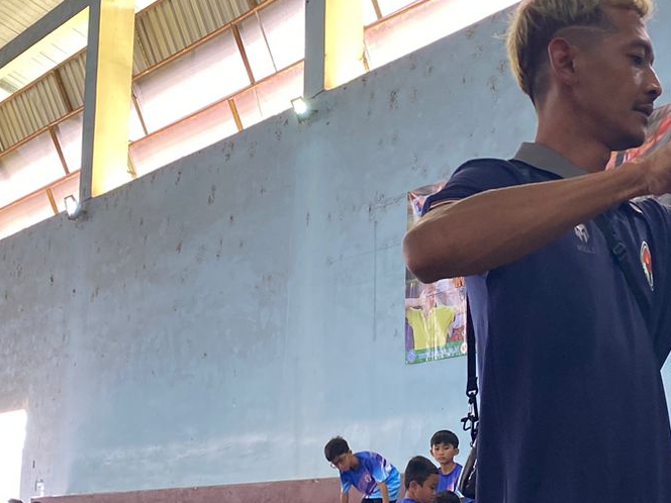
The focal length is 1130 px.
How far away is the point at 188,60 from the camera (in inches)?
487

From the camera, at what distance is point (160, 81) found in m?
12.8

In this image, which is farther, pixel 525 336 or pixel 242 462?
pixel 242 462

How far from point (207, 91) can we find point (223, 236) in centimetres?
235

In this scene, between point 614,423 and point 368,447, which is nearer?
point 614,423

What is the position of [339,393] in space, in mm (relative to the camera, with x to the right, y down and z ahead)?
(33, 1100, 8735)

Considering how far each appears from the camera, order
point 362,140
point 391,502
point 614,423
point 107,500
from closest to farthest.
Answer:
point 614,423, point 391,502, point 362,140, point 107,500

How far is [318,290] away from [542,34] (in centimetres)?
765

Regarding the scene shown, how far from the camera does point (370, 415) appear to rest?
8.38 m

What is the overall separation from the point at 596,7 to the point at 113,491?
10.4 meters

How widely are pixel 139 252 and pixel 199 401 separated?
1.93 metres

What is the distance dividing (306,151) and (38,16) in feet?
18.1

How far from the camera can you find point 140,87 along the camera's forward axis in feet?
42.9

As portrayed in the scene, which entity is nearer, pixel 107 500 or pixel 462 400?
pixel 462 400

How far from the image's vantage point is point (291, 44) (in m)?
11.0

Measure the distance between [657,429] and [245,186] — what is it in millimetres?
9041

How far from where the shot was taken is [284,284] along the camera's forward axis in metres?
9.54

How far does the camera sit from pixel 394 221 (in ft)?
27.8

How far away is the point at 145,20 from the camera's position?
13.0 m

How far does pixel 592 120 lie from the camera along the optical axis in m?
1.45

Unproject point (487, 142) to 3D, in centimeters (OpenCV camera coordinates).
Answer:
(105, -75, 780)

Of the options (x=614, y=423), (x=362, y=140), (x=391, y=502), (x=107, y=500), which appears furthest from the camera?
(x=107, y=500)

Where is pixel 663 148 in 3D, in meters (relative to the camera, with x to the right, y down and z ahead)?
(0.37, -0.12, 1.27)
